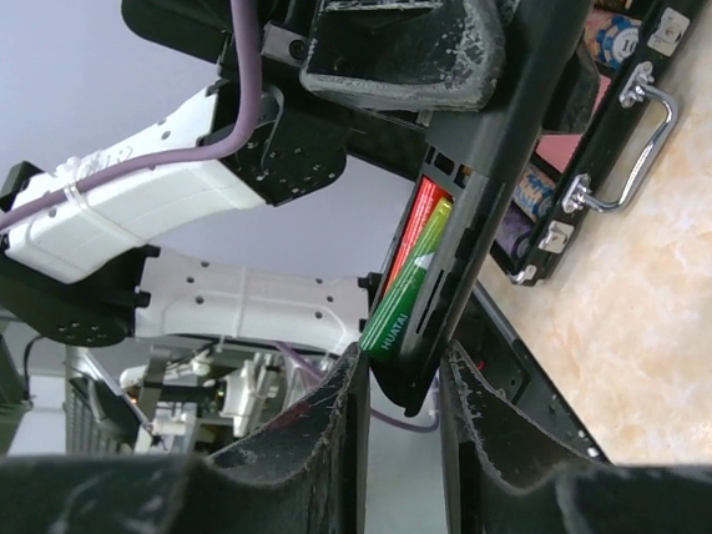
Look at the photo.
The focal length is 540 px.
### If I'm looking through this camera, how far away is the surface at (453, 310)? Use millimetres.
119 mm

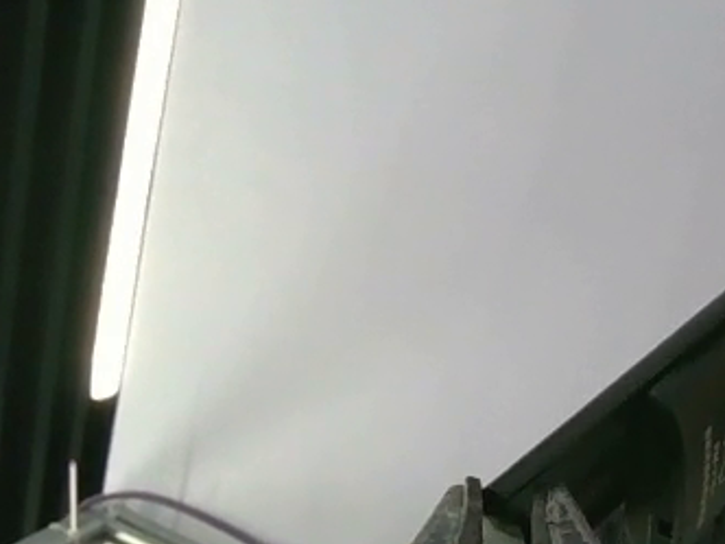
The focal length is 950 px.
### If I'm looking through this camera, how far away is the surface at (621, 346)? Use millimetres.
722 mm

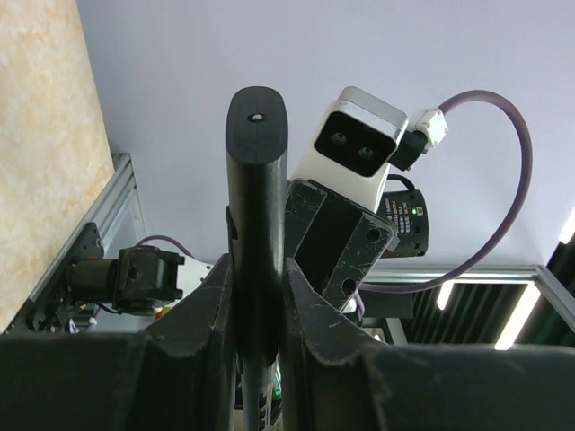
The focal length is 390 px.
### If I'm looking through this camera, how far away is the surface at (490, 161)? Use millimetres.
791 mm

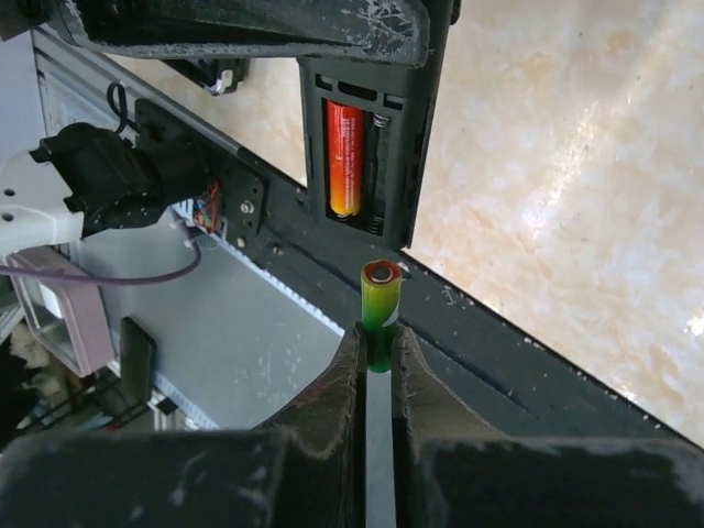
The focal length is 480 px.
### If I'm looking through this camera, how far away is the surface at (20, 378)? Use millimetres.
2785 mm

